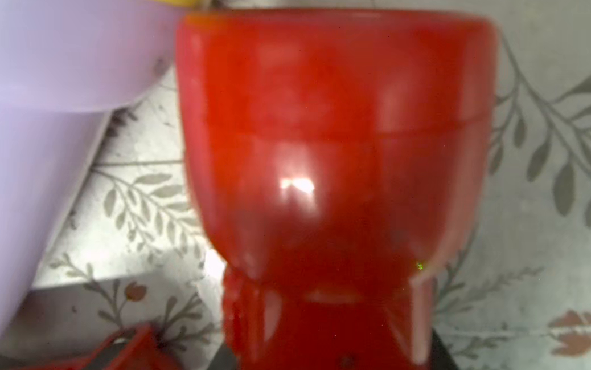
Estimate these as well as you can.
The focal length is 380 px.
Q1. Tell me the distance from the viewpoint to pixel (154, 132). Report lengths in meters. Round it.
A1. The camera is 0.09 meters from pixel (154, 132).

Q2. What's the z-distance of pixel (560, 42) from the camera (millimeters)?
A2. 67 millimeters, roughly.

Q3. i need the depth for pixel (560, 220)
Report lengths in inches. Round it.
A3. Around 3 inches.

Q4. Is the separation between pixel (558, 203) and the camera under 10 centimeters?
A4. yep

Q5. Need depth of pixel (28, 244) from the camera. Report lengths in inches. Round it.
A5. I'd say 3 inches.

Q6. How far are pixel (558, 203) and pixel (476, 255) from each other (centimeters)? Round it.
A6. I'd say 2 centimeters.

